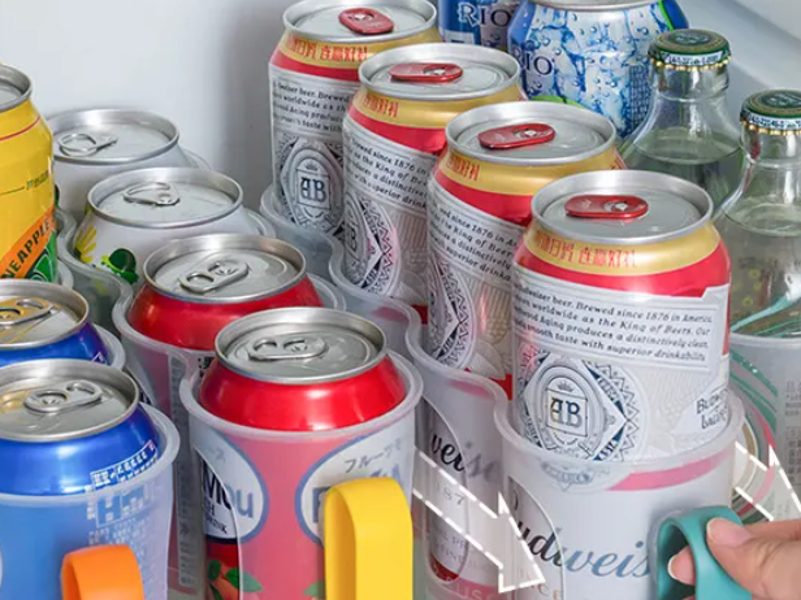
- Compared to 3.2 cm, is the beer can at x=622, y=318 wider?
- Yes.
- Let me know the depth of the glass bottle at x=791, y=227.
- 104.7 cm.
- Estimate the distance between the camera and the beer can at x=622, y=318.
- 92.1 cm.
